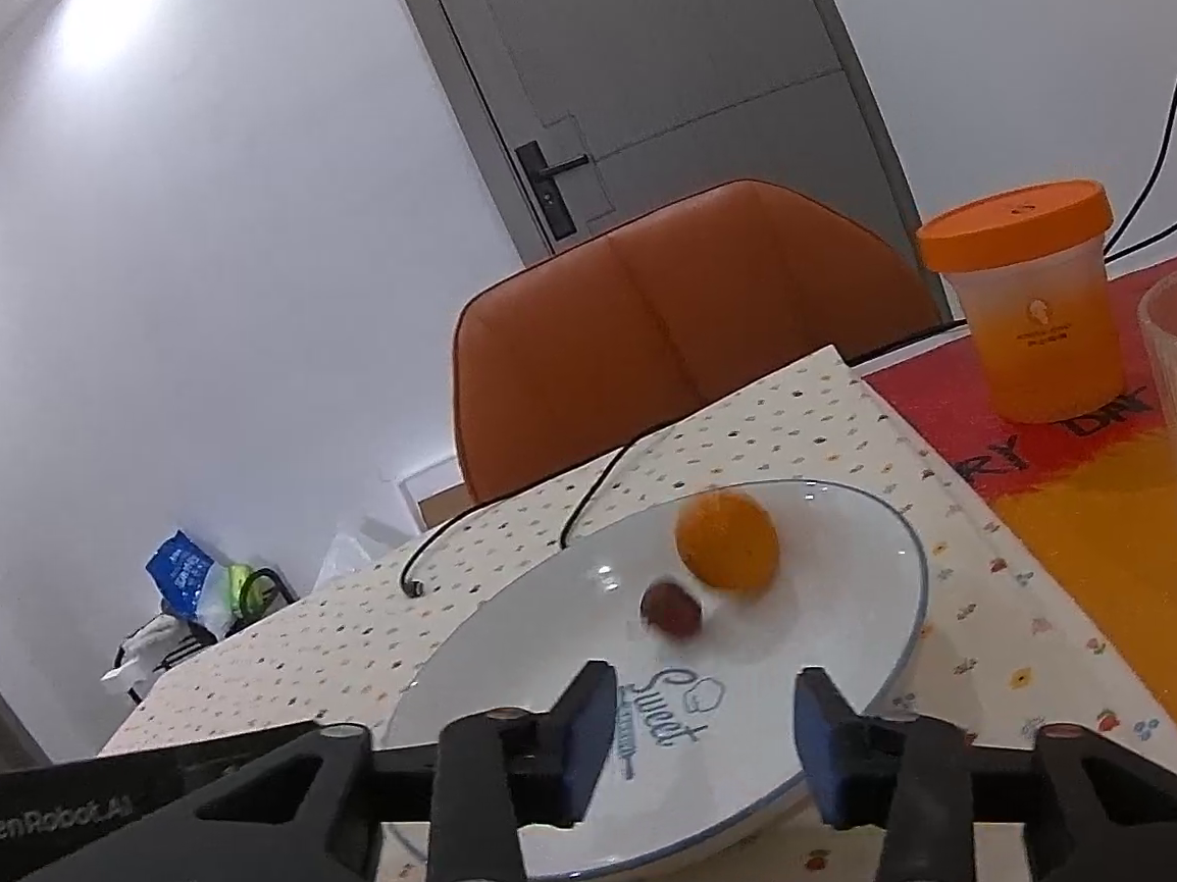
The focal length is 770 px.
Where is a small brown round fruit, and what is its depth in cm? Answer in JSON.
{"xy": [671, 610], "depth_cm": 30.3}
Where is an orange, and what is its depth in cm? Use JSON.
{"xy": [728, 546], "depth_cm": 29.4}
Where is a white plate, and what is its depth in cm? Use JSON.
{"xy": [700, 762], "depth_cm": 24.0}
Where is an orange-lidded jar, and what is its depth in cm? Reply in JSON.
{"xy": [1023, 256], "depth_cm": 31.1}
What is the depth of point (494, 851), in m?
0.064
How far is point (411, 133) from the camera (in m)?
1.508
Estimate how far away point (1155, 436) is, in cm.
30.6
